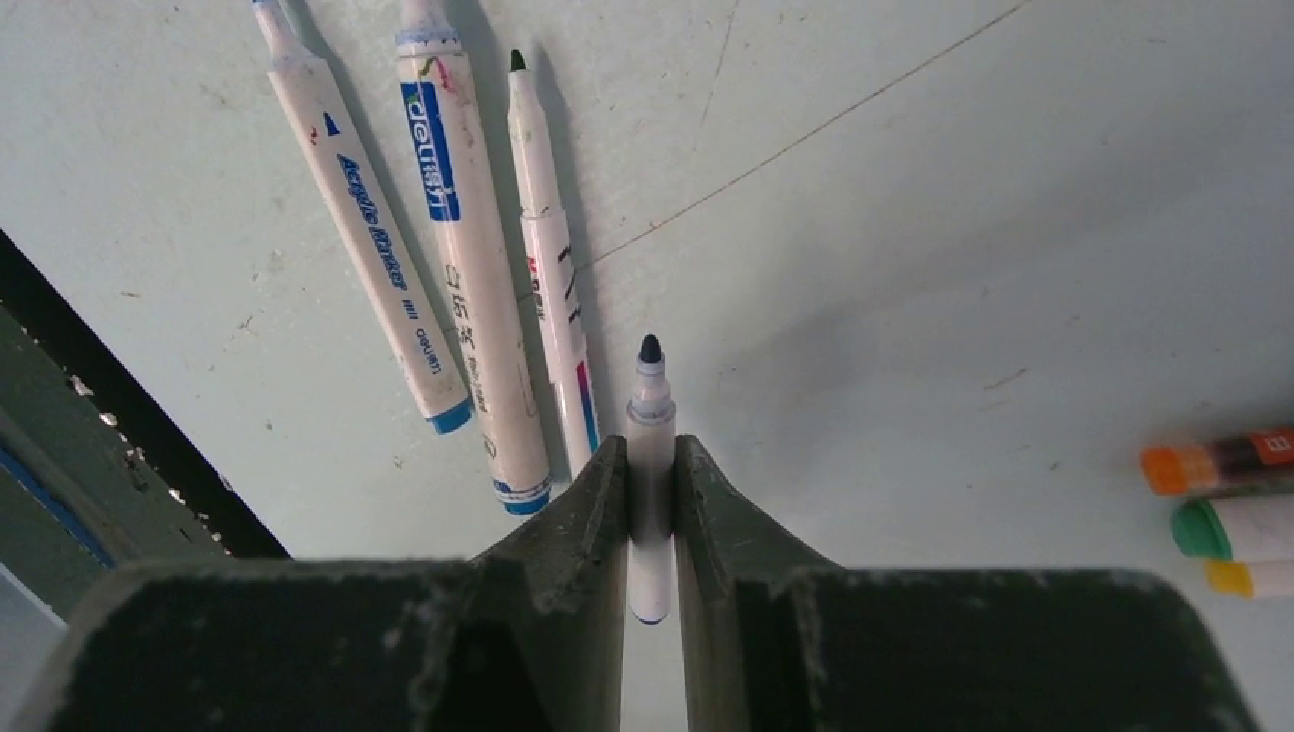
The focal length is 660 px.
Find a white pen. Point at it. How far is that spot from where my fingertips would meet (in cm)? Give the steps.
Where the fingertips would meet: at (649, 446), depth ≈ 14.9 cm
White pen: at (302, 80), depth ≈ 14.1 cm
Forward = object depth - fingertip depth = 14.1 - 14.9 = -0.8 cm
Right of the fingertips ≈ -7.5 cm
Down from the fingertips ≈ -8.0 cm
Distance = √(forward² + right² + down²) = √((-0.8)² + (-7.5)² + (-8.0)²) = 11.0 cm
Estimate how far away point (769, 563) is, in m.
0.077
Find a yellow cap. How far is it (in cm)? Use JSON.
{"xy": [1229, 575], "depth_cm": 14.2}
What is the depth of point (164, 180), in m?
0.172
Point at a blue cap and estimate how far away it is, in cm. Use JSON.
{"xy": [455, 415], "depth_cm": 17.4}
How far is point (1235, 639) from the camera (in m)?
0.158
